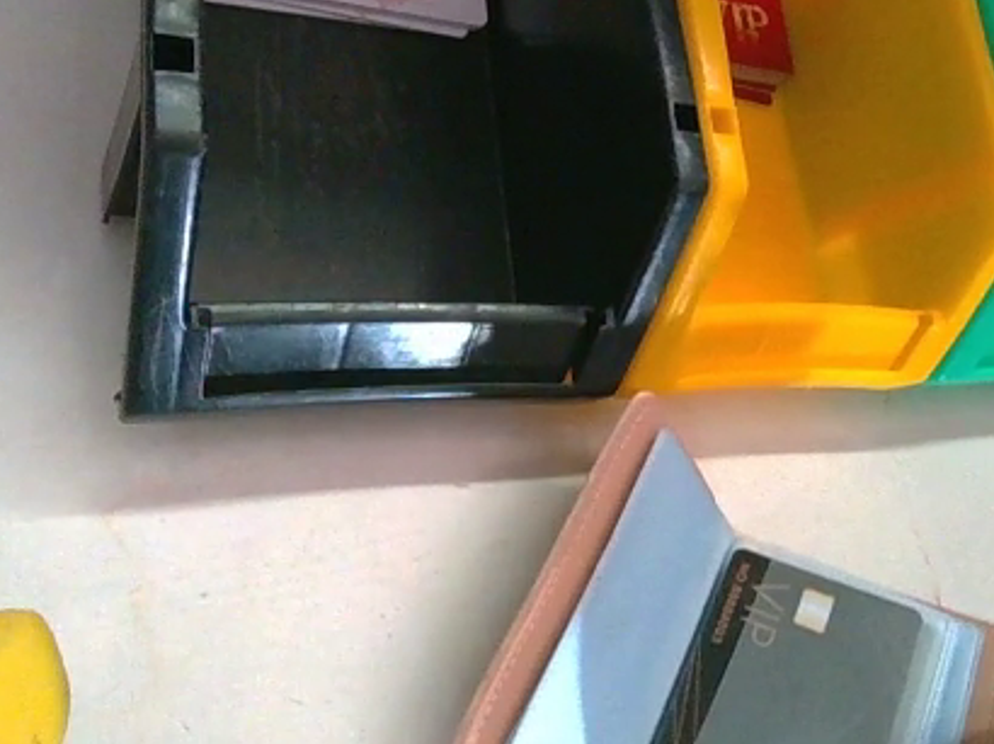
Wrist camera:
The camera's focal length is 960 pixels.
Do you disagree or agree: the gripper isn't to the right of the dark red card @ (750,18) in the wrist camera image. Agree
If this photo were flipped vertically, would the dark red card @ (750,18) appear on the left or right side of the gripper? Right
